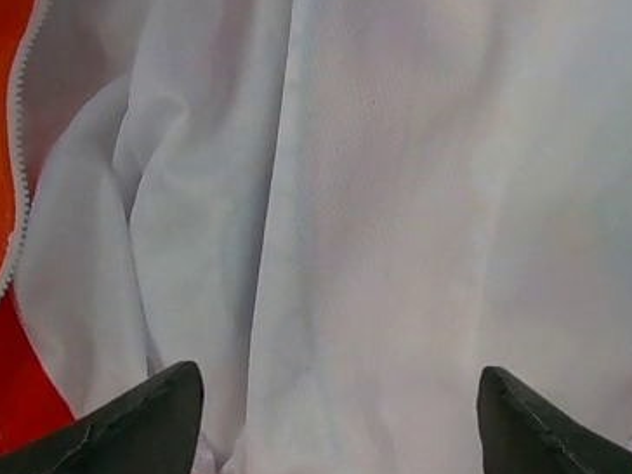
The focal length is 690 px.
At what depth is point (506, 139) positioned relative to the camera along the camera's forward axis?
0.24m

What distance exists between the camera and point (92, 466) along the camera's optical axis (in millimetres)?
92

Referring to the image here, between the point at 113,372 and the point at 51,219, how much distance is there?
0.223ft

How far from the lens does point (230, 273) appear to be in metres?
0.27

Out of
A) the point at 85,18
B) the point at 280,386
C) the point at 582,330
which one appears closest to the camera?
the point at 582,330

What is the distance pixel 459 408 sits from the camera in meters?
0.24

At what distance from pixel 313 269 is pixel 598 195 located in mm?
105

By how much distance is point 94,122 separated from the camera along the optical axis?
11.44 inches

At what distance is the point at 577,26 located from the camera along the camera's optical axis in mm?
236

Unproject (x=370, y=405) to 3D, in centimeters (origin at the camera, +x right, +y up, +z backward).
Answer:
(2.1, -6.4, -25.2)

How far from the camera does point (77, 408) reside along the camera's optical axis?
298mm

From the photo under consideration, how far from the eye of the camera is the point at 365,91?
0.830 ft

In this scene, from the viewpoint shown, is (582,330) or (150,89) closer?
(582,330)

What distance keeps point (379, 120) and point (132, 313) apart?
0.402 feet

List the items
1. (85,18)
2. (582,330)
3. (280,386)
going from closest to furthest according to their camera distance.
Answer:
(582,330)
(280,386)
(85,18)

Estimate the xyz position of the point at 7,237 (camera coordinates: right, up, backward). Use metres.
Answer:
(-0.127, -0.001, -0.291)

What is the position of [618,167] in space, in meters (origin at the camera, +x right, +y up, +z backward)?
(0.102, 0.023, -0.227)

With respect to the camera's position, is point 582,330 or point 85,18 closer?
point 582,330

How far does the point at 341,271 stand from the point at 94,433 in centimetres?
16.1

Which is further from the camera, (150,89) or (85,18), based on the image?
(85,18)

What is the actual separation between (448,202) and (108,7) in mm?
181

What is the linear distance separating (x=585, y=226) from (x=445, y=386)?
0.08m

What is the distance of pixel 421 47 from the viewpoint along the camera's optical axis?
25.1 centimetres
